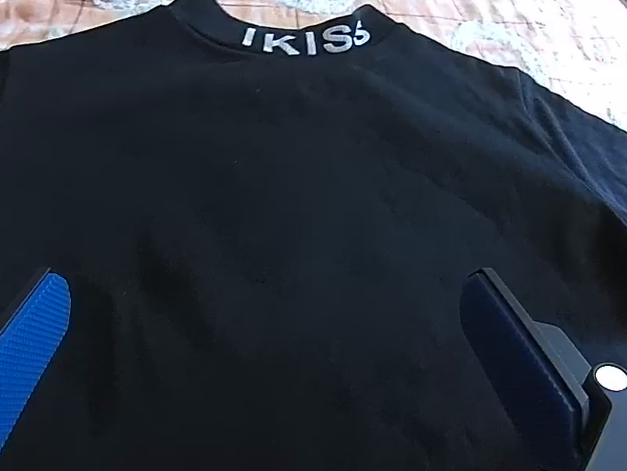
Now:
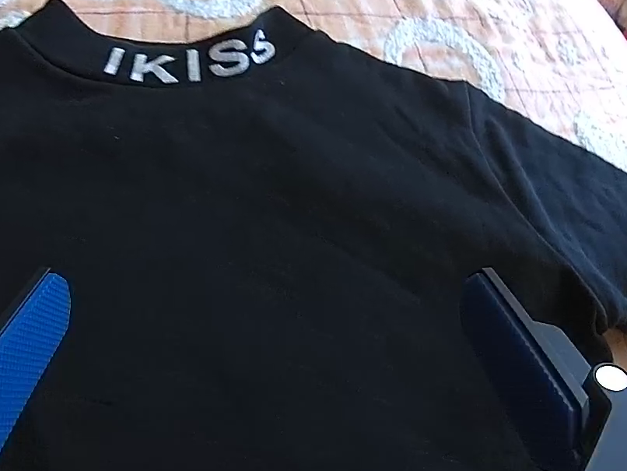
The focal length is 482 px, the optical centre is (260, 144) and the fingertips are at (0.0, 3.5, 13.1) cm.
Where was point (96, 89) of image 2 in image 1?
[237, 56]
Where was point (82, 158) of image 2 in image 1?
[232, 103]
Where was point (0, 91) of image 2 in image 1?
[160, 52]
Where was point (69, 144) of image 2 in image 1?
[221, 93]
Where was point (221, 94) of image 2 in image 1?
[333, 65]
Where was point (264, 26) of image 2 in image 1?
[361, 18]
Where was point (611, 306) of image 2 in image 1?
out of view
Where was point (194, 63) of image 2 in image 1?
[311, 41]
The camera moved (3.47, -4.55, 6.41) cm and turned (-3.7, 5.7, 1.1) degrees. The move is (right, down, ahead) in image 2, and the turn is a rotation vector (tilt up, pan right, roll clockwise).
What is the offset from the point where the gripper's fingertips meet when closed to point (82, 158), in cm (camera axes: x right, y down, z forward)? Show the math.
In image 1: (232, 103)
Lens distortion: too large to triangulate
Depth by eye ≈ 19.7 cm
Right of the camera ≈ -7.7 cm
Down from the camera ≈ 0.6 cm
From the fingertips = (right, down, depth) - fingertips = (-7.7, 0.6, 19.7) - (0.0, 3.5, 13.1) = (-7.7, -2.9, 6.6) cm
If I closed now, would that point be between the fingertips? no
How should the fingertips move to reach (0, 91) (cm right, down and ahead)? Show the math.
In image 1: (160, 52)
Lens distortion: too large to triangulate
Depth by eye ≈ 20.2 cm
Right of the camera ≈ -12.2 cm
Down from the camera ≈ -2.5 cm
From the fingertips = (right, down, depth) - fingertips = (-12.2, -2.5, 20.2) - (0.0, 3.5, 13.1) = (-12.2, -6.0, 7.1) cm
If I closed now, would that point be between the fingertips? no
